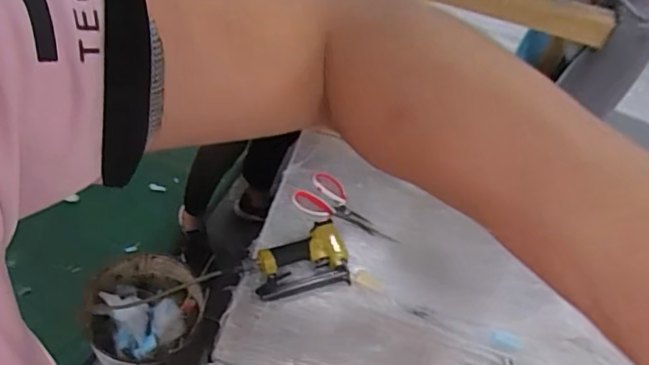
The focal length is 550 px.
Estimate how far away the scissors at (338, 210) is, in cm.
115.7
